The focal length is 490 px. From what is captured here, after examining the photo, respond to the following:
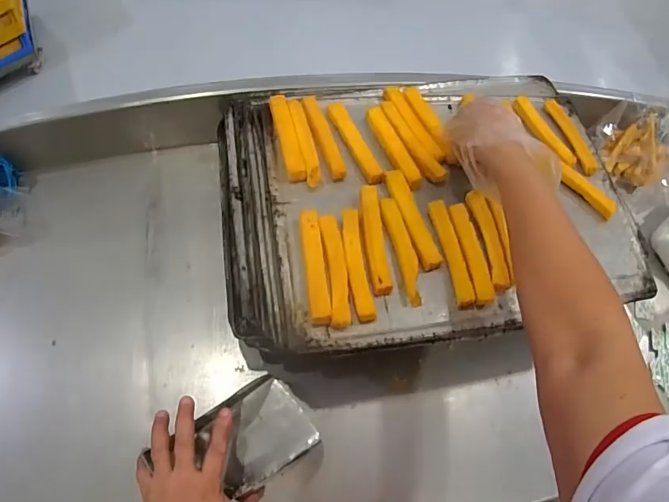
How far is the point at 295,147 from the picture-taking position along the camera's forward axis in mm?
569

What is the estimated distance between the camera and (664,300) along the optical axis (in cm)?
69.2

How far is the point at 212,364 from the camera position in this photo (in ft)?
1.892

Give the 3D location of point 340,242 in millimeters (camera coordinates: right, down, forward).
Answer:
(6, -9, 509)

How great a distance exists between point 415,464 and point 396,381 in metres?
0.108

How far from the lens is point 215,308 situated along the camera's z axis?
0.604m

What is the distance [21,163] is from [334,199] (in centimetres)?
53.2

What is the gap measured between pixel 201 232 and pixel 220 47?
1755mm

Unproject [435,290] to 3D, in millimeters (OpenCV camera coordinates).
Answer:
(106, 41, 508)

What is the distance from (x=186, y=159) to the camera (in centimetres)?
71.0

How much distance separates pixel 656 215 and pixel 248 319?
0.761 m

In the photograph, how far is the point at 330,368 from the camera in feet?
1.914

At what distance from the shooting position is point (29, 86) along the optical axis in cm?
180.2

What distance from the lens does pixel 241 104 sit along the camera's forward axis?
0.624 meters

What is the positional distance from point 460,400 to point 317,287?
25.9cm

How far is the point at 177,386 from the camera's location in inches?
22.19

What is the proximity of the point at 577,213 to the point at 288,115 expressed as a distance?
1.271 ft

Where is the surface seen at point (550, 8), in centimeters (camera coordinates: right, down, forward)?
(127.1, -143.5, 241.2)
